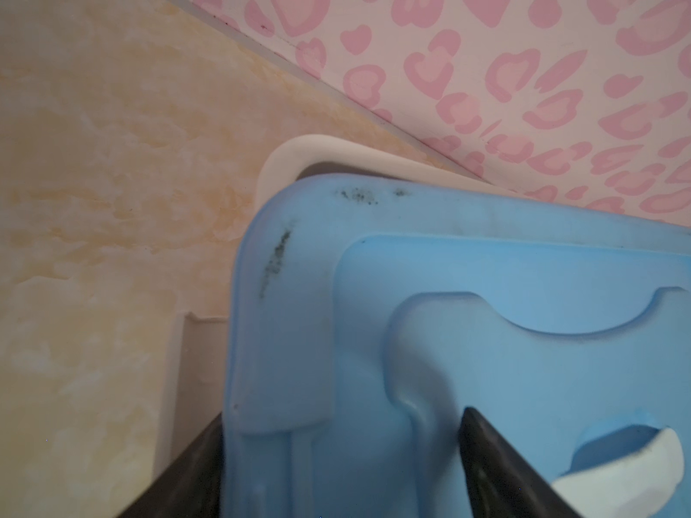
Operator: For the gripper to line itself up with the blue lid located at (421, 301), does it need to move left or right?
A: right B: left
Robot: A
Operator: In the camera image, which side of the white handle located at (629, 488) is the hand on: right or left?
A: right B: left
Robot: B
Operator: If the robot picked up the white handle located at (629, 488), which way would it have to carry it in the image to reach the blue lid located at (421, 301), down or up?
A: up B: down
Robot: A
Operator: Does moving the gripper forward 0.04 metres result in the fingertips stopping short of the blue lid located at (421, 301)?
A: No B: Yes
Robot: A
